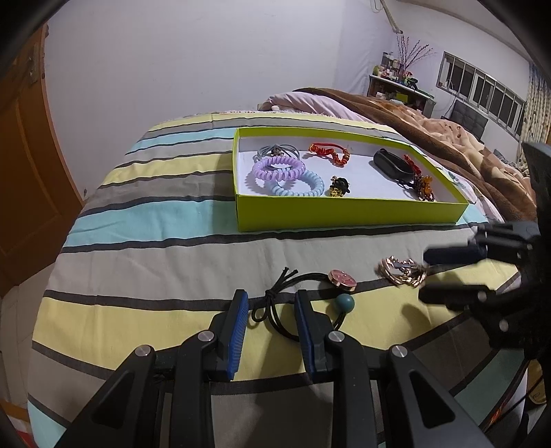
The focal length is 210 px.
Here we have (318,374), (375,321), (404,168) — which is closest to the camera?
(318,374)

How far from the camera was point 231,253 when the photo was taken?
0.492 feet

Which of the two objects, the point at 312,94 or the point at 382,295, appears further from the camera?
the point at 312,94

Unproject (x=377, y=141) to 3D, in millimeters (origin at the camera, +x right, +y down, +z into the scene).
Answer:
(159, -151, 269)

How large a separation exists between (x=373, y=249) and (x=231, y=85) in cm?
134.2

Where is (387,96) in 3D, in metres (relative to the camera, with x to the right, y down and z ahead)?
(1.324, -1.667, 1.761)

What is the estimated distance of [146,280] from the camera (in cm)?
12.8

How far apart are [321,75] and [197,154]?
1750 mm

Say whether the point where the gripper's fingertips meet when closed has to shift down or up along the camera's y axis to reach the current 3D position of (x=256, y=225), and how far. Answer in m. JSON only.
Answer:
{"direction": "up", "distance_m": 0.046}

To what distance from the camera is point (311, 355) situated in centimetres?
7.1

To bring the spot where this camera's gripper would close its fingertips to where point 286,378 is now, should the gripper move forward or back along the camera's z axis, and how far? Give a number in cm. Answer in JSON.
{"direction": "back", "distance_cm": 3.4}

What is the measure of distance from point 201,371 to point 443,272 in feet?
0.67

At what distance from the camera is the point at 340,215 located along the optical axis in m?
0.16

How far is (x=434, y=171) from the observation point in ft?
0.77

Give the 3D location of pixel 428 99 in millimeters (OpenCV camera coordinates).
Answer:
(1568, -1426, 1337)

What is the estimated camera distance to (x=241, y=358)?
10.2cm

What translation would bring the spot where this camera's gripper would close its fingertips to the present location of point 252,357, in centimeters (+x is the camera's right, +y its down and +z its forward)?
(-1.1, 3.0, -2.7)

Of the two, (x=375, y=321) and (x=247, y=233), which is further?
(x=247, y=233)

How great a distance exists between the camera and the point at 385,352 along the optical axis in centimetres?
6.9

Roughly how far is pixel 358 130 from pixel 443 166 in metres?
0.35

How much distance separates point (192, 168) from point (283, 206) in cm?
14.3

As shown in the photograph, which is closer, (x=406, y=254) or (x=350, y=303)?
(x=350, y=303)

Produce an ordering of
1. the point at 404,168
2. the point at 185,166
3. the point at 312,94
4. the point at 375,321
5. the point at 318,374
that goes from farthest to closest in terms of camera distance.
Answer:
the point at 312,94 > the point at 404,168 > the point at 185,166 > the point at 375,321 > the point at 318,374

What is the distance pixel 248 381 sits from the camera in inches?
3.70

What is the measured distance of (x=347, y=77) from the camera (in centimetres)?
151.5

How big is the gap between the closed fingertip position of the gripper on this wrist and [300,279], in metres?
0.02

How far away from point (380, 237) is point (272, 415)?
0.16m
